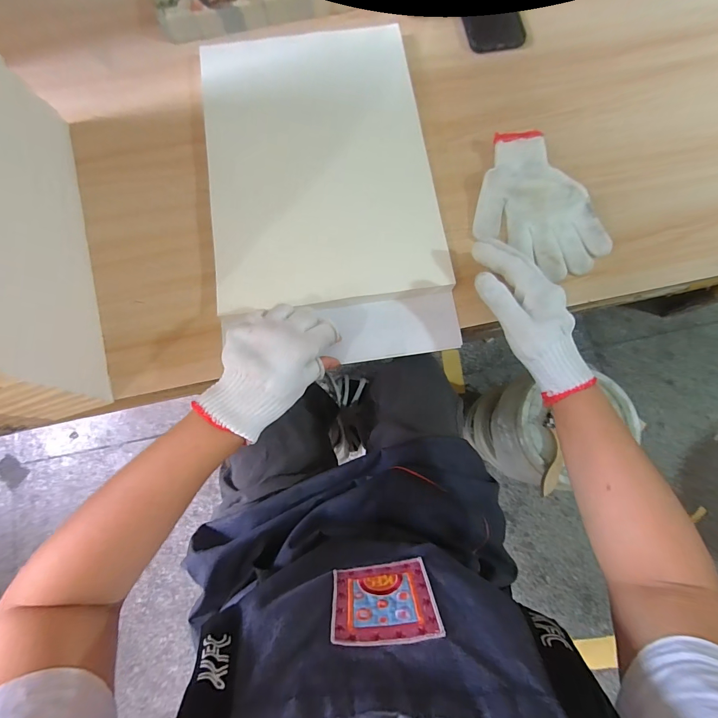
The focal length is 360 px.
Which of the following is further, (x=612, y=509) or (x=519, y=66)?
(x=519, y=66)

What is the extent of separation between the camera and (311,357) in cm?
32.5

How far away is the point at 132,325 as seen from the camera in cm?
39.5

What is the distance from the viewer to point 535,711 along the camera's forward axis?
202mm

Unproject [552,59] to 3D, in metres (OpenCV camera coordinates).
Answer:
(0.263, -0.406, 0.483)

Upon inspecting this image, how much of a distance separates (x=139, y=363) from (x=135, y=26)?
0.475 m

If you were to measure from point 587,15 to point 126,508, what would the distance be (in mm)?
797

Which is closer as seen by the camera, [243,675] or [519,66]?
[243,675]

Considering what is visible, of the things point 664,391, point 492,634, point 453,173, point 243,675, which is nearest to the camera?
point 243,675

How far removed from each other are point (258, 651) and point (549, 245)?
472 millimetres

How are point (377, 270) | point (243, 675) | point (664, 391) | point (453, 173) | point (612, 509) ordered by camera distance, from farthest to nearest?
point (664, 391), point (453, 173), point (377, 270), point (612, 509), point (243, 675)

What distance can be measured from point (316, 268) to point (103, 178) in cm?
28.8

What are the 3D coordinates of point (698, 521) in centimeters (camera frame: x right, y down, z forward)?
(107.9, 51.8, 113.2)

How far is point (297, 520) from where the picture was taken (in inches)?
18.12

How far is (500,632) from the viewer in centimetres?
25.1

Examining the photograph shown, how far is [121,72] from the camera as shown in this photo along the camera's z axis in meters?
0.475

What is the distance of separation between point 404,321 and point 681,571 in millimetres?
318

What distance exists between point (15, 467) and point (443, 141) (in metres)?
1.548

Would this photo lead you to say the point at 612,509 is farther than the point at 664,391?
No

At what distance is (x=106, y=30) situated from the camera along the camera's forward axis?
1.582ft

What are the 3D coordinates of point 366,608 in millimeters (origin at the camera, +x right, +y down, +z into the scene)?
(6, 196, 280)

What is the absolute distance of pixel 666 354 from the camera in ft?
4.078

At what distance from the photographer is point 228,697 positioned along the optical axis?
0.209m
